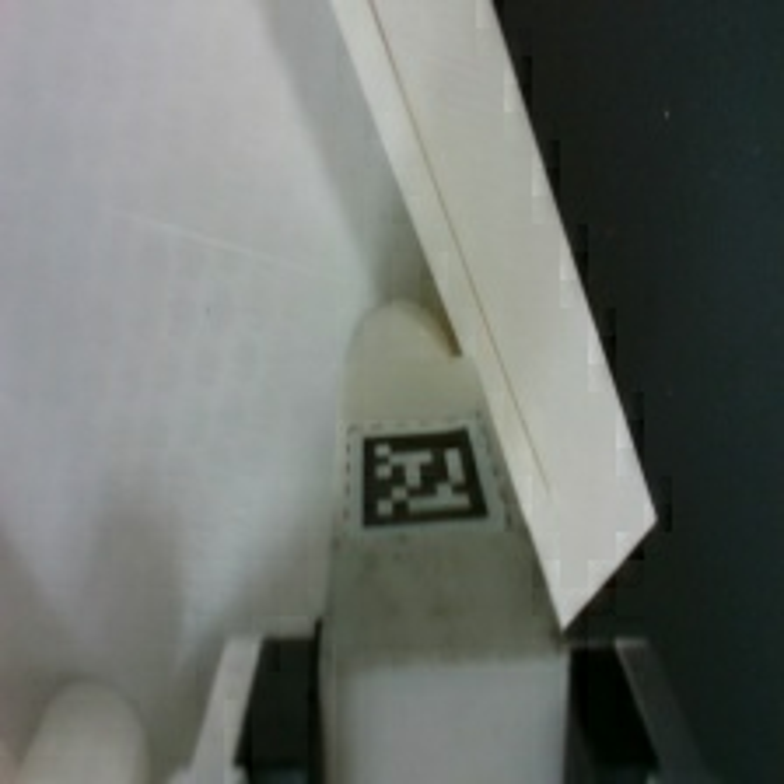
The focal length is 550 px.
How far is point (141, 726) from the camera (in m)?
0.172
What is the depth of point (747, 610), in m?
0.184
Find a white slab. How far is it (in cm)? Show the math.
Pixel: (442, 92)
Opposite edges: (448, 312), (570, 270)
Apparent size = √((570 - 448)² + (312 - 270)²) = 129 px
True size ≈ 2.9 cm
Distance from the camera = focal length · true size / apparent size = 550 · 2.9 / 129 = 12.4 cm
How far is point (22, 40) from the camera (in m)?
0.135
